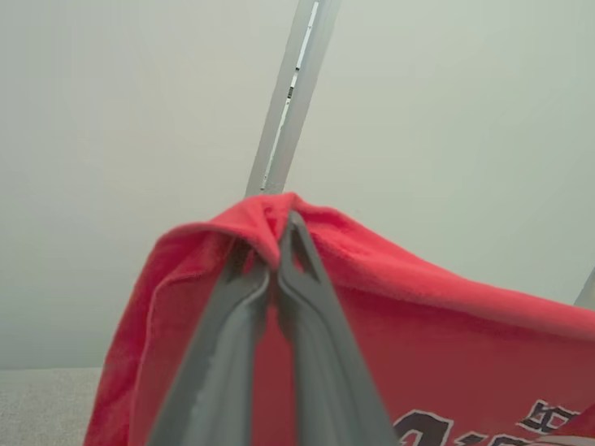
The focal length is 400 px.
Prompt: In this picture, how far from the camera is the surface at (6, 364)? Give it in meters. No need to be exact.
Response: 0.68 m.

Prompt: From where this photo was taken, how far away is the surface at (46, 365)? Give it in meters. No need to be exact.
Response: 0.71 m.

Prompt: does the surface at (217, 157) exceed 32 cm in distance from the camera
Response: Yes.

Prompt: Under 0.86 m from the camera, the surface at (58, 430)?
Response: Yes.

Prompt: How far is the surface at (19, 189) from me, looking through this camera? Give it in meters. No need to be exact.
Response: 0.58 m.

